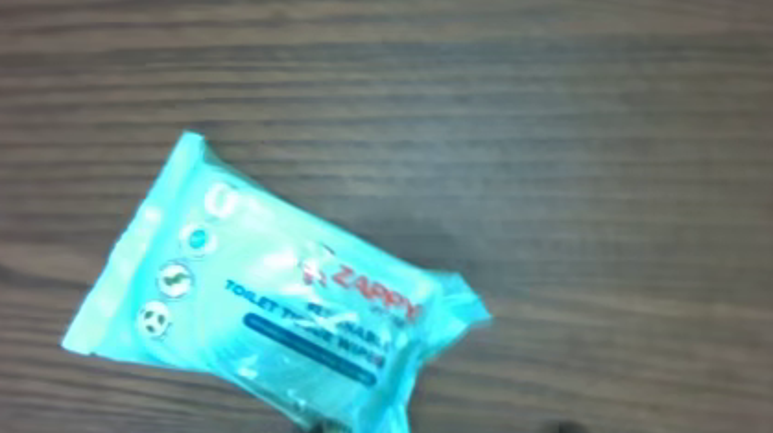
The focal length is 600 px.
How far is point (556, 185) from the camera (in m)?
0.246
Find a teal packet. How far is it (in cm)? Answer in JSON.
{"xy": [242, 293], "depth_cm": 21.1}
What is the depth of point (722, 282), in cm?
24.9
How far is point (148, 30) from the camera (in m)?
0.236
